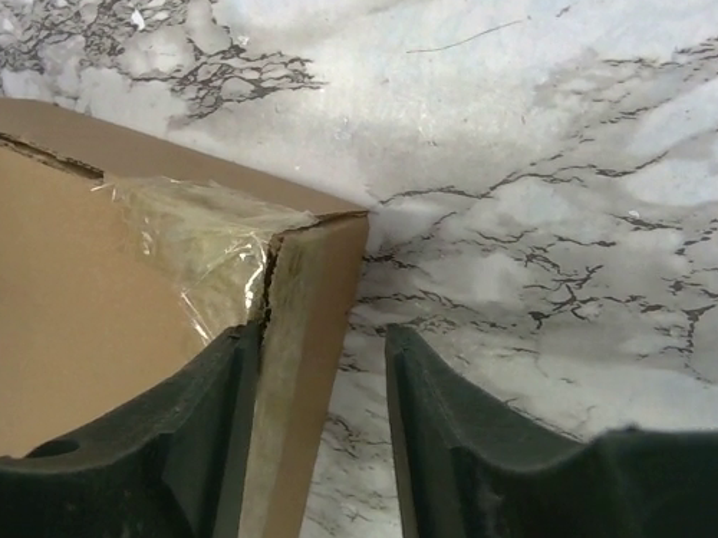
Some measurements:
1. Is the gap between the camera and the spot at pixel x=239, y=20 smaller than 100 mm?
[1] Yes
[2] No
2
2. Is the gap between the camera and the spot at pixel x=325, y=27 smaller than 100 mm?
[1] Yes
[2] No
2
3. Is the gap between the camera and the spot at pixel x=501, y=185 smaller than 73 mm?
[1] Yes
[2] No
2
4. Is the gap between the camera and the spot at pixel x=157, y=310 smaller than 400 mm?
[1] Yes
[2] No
1
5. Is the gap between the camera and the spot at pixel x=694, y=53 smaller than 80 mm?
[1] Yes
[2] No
2
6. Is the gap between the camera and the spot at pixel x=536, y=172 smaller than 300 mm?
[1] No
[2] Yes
2
